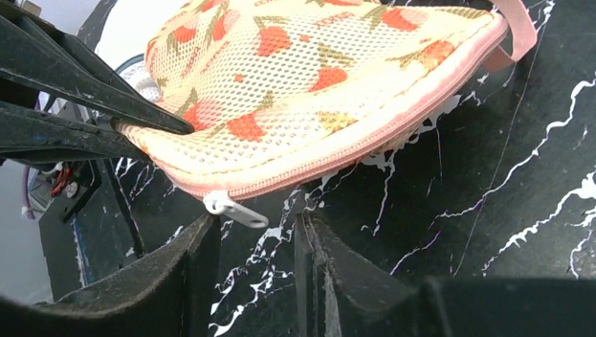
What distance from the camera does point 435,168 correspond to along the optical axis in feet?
0.784

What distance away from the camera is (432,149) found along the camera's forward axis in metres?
0.245

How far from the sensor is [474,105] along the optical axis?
0.241 metres

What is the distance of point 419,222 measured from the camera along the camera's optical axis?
0.232 metres

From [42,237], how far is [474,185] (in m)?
0.475

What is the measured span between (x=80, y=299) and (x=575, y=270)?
19.9 centimetres

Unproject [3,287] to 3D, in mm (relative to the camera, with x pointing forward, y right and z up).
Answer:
(488, -363, -147)

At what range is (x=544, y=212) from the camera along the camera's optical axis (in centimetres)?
20.1

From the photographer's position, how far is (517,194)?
0.691 ft

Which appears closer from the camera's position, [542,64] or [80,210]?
[542,64]

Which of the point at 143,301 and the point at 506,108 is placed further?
the point at 506,108

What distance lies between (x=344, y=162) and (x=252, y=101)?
66mm

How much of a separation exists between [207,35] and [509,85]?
0.559ft

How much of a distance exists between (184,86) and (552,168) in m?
0.187

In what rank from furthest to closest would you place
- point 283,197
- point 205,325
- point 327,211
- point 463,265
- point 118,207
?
point 118,207 → point 283,197 → point 327,211 → point 463,265 → point 205,325

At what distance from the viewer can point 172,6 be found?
39.1 cm

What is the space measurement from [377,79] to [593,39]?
15.5 centimetres

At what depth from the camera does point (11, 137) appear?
12.8 centimetres

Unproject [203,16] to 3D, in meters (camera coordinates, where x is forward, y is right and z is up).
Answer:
(0.250, -0.058, 0.092)

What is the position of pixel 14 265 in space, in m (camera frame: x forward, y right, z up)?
(0.492, -0.350, -0.120)

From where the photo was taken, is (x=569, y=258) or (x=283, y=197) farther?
(x=283, y=197)

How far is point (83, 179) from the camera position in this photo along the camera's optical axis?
46.1 centimetres

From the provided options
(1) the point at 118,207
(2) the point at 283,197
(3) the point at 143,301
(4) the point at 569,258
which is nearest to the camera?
(3) the point at 143,301
